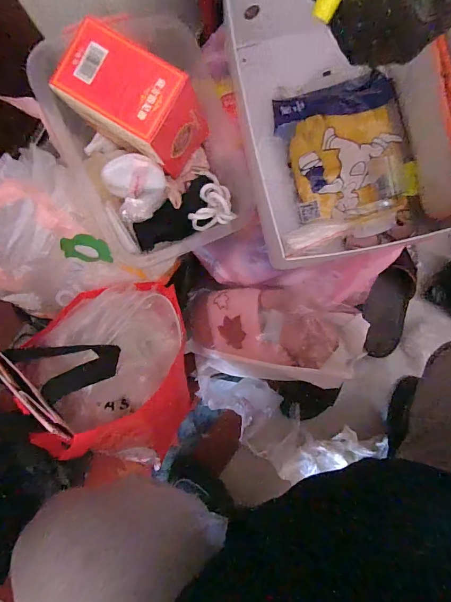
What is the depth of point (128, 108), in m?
0.315
